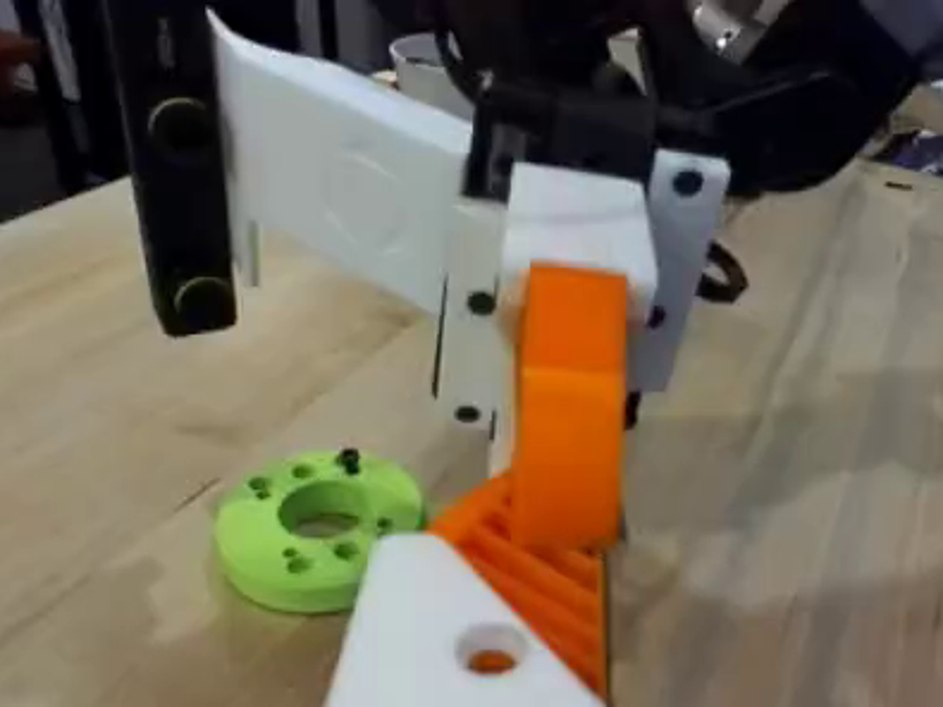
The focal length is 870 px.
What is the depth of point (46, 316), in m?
0.521
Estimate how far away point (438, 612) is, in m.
0.136
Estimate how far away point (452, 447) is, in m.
0.456
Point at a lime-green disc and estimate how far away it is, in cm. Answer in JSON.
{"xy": [306, 514], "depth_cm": 39.5}
